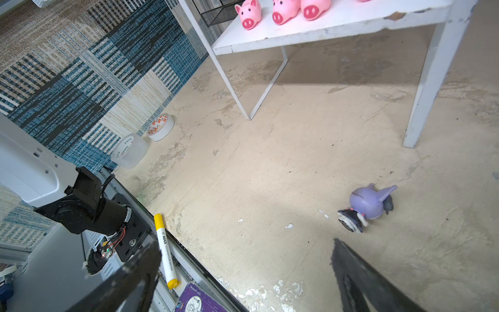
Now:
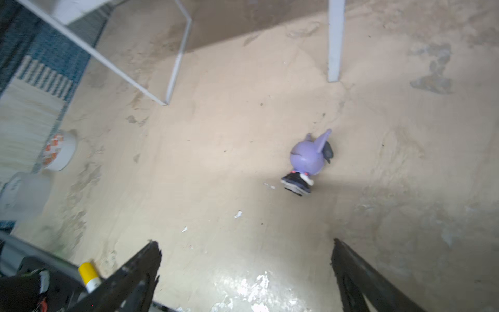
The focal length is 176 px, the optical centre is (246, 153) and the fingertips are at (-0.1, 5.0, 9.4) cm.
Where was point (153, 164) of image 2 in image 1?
[227, 161]
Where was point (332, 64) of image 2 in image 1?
[411, 132]
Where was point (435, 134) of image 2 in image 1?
out of view
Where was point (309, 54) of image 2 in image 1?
[389, 117]
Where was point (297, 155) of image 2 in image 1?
[359, 197]
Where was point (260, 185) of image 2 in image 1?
[315, 210]
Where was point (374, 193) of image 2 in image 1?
[426, 258]
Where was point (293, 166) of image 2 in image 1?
[351, 205]
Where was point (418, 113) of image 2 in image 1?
[495, 204]
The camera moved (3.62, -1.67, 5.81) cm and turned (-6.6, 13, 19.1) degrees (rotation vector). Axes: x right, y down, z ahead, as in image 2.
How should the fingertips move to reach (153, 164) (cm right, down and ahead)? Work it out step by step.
In image 1: (227, 161)
Lens distortion: small
Corrected for the turn = (227, 161) rotated by (6.6, -13, -19.1) degrees = (186, 154)
Shift in x = 186 - 153 = 33 px
Pixels from centre = 186 - 246 = -60 px
Depth = (focal length * move right - pixels from centre * move ahead) / shift = (176 * 3.62 - (-60) * 5.81) / 33 = (637.12 - (-348.6)) / 33 = 985.72 / 33 = 29.9 cm
Right of the camera = (x - centre x) * depth / focal length = (153 - 246) * 29.9 / 176 = -15.8 cm
Down from the camera = (y - centre y) * depth / focal length = (164 - 153) * 29.9 / 176 = 1.9 cm
Offset = (right, down, depth) - fingertips = (-15.8, 1.9, 29.9) - (-0.1, 5.0, 9.4) = (-15.7, -3.1, 20.5) cm
Is that point where the fingertips would close? no
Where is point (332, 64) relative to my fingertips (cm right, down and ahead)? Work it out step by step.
In image 1: (411, 132)
Lens distortion: small, but non-square pixels can throw off triangulation
Depth ≈ 18.9 cm
Right of the camera ≈ 9.3 cm
Down from the camera ≈ -9.0 cm
Offset = (right, down, depth) - fingertips = (9.3, -9.0, 18.9) - (-0.1, 5.0, 9.4) = (9.4, -14.0, 9.5) cm
Is that point where the fingertips would close? no
